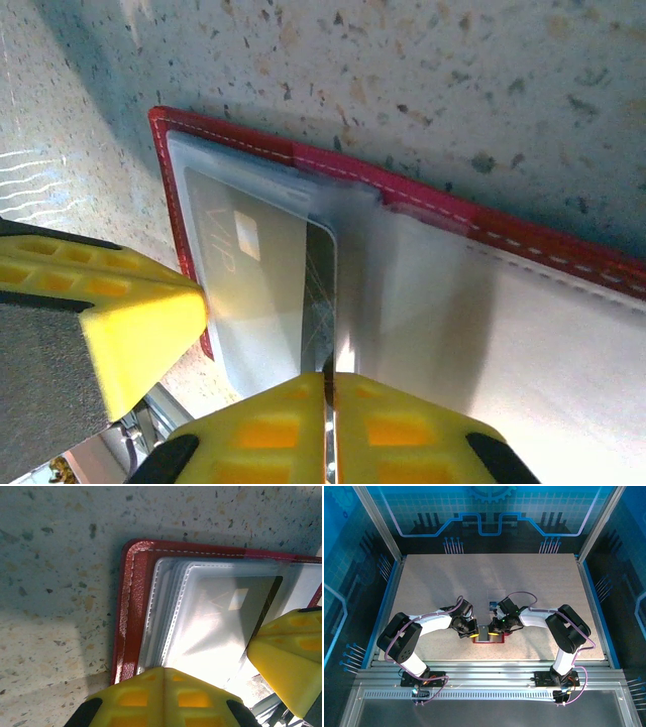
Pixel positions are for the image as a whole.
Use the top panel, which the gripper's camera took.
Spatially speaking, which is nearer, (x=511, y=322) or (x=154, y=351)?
(x=511, y=322)

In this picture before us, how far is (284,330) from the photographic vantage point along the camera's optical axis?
10.4 cm

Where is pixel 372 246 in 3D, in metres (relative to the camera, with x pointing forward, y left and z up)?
(0.078, -0.009, 0.000)

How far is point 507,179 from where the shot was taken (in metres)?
0.063

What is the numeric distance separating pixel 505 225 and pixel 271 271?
0.181 feet

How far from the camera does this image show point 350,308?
0.086 metres

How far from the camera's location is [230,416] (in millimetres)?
69

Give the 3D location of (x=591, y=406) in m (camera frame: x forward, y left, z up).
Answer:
(0.063, -0.043, -0.026)

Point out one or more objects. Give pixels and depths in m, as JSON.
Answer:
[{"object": "pale credit card", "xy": [253, 267], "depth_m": 0.103}]

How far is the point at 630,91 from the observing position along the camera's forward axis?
0.049m

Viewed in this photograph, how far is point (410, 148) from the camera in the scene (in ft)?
0.237

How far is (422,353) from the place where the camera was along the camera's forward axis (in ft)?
0.267

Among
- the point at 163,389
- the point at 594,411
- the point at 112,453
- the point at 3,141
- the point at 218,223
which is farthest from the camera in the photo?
the point at 112,453

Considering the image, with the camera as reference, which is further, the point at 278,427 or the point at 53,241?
the point at 53,241

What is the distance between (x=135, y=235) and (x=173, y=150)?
9.5cm

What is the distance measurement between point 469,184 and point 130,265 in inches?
4.33

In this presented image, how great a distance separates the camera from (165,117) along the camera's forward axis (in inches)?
4.58

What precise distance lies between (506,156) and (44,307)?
4.09 inches
